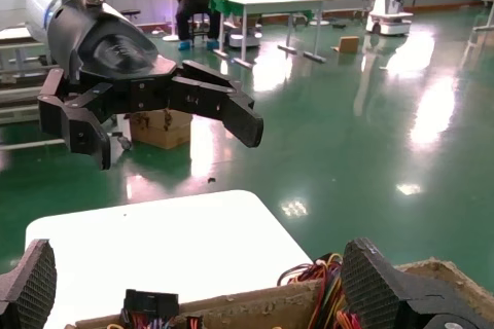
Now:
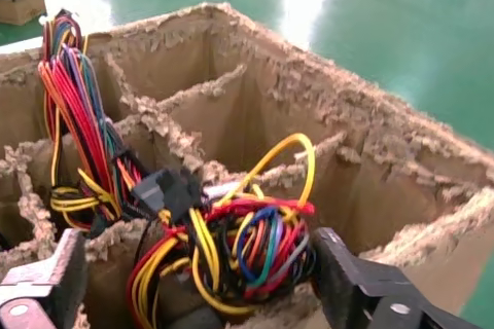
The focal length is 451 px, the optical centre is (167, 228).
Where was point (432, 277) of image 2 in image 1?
out of view
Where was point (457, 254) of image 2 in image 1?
out of view
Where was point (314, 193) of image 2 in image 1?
out of view
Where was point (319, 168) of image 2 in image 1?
out of view
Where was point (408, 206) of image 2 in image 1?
out of view
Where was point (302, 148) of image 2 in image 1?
out of view
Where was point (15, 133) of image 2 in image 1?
out of view
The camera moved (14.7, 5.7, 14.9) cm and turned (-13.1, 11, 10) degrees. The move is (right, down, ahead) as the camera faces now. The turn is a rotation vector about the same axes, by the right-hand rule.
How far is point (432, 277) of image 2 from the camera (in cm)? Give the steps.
In image 1: out of view, so can't triangulate
Depth ≈ 18.6 cm
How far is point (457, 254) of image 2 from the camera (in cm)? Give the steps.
In image 1: out of view, so can't triangulate
Depth ≈ 18.4 cm
